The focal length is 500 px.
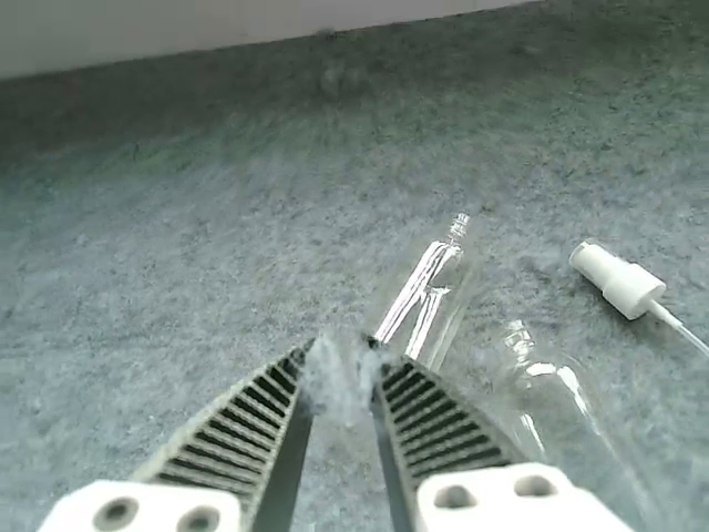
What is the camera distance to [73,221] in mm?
340

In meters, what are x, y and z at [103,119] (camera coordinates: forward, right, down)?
(0.407, -0.203, -0.119)

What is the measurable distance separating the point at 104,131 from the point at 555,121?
33.8 centimetres

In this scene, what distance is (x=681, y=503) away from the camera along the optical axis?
19.7 cm

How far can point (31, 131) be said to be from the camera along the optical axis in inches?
16.17

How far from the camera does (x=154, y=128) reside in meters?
0.391

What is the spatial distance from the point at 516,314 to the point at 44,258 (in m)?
0.292

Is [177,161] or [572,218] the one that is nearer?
[572,218]

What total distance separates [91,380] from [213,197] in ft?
0.443

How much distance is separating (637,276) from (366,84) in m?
0.244

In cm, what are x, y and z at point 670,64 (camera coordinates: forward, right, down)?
(35.6, 22.6, -14.3)

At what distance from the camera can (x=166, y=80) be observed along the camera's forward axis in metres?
0.429

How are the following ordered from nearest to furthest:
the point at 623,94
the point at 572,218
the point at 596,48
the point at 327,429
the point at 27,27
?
1. the point at 327,429
2. the point at 572,218
3. the point at 623,94
4. the point at 596,48
5. the point at 27,27

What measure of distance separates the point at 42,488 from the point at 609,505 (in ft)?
0.828

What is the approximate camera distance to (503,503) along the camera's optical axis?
0.071 meters

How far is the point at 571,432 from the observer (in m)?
0.219

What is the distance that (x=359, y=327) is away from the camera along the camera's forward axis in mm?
262

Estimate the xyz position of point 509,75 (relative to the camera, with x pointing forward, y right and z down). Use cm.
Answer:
(37.2, 11.5, -14.0)

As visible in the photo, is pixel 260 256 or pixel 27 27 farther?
pixel 27 27

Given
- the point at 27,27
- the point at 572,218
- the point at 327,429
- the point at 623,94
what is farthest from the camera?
the point at 27,27

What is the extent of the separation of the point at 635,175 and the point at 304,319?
0.214 m

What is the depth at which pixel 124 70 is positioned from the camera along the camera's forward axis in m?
0.447

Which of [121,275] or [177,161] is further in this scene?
[177,161]
